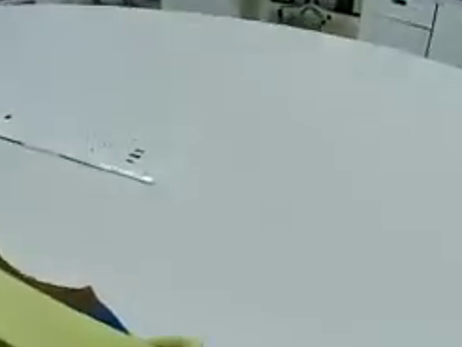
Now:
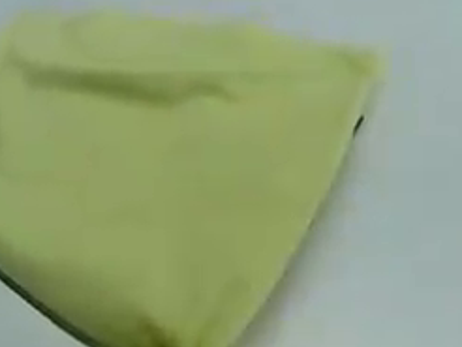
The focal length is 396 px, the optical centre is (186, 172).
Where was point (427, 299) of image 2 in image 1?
out of view
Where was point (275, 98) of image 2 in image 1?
out of view
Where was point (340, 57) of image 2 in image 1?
out of view
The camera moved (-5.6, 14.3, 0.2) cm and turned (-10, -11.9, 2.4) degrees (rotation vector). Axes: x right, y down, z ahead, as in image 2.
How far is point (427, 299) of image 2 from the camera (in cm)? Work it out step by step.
In image 1: out of view, so can't triangulate
Depth by eye ≈ 12.3 cm
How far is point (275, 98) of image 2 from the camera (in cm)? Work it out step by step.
In image 1: out of view, so can't triangulate
Depth by eye ≈ 20.0 cm
